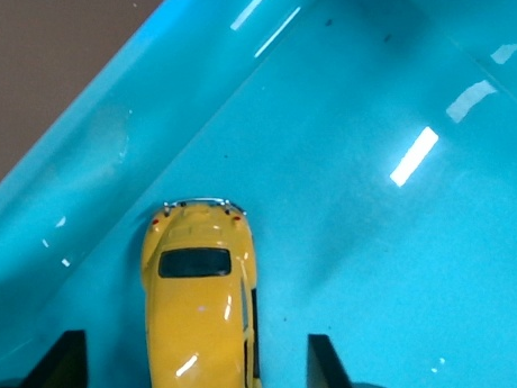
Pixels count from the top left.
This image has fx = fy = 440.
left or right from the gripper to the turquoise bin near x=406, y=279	Right
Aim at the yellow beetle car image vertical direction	Up
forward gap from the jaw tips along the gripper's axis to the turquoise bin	28 mm
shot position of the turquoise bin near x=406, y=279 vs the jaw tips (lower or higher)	Higher
